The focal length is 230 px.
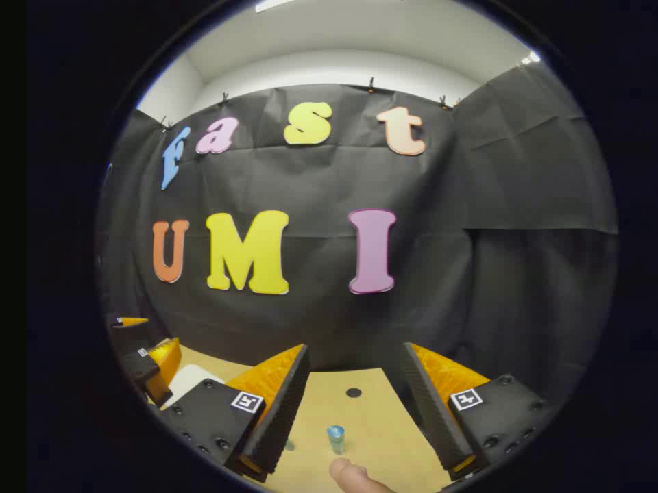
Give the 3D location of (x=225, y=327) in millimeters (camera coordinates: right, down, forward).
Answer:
(-406, 337, 743)

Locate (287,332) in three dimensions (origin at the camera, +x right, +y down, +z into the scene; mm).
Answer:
(-153, 340, 737)

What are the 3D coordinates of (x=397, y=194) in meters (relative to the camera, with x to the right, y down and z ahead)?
(0.239, -0.216, 0.755)

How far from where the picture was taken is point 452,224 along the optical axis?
0.799m

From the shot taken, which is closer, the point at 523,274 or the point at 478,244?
the point at 523,274

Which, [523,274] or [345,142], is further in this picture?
[345,142]

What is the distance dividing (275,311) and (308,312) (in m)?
0.116

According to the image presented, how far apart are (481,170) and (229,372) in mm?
1369

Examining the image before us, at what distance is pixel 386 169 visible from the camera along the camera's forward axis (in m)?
0.775

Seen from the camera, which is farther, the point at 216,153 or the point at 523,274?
the point at 216,153

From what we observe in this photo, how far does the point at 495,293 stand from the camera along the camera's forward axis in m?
0.673

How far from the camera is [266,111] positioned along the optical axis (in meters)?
0.762

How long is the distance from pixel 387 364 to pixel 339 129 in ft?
3.495

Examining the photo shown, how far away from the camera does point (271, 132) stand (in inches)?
30.03

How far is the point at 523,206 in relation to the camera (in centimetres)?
54.8

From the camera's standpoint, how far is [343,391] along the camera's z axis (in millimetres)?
638

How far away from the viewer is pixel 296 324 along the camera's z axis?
2.406 feet

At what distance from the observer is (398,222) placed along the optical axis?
2.478 feet

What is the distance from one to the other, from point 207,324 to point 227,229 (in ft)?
1.390

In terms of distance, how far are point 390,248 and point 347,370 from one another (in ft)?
1.844

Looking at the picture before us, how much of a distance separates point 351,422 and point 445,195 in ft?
3.236
